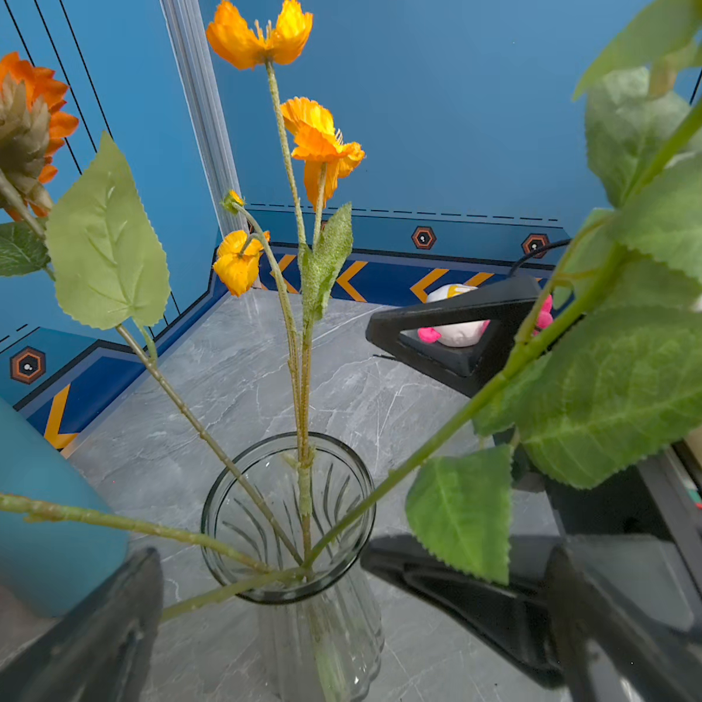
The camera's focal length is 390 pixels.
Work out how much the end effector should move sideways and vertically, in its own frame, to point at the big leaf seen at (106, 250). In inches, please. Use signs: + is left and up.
[+5.1, +1.4]
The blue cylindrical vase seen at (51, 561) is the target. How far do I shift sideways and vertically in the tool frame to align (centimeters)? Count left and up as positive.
[+26.6, -23.0]
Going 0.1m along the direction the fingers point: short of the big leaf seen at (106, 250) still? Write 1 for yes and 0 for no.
1
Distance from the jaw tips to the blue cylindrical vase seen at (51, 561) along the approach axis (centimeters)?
17.3
